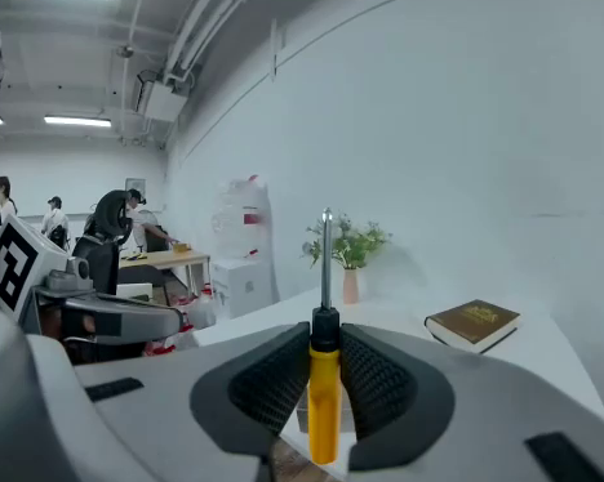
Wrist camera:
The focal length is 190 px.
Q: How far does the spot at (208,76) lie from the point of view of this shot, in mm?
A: roughly 2230 mm
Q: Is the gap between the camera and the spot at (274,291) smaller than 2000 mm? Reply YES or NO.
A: YES
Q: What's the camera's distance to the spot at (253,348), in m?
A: roughly 0.082 m
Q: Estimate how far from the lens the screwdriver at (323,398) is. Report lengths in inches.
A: roughly 4.1 in
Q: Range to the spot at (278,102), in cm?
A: roughly 113.2 cm
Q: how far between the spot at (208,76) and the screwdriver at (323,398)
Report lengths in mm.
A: roughly 3586 mm
